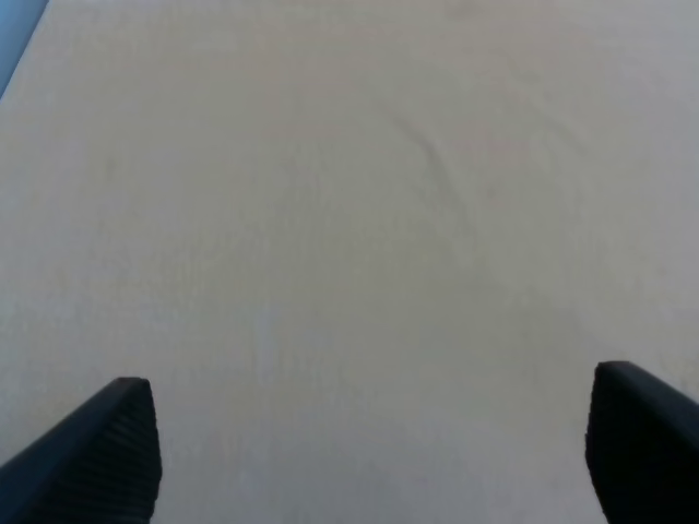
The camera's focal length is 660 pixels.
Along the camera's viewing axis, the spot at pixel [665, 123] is 50 centimeters out.
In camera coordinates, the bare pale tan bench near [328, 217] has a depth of 44 centimeters.
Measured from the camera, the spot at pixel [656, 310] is 41 centimeters away.
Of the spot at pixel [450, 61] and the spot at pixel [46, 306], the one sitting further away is the spot at pixel [450, 61].
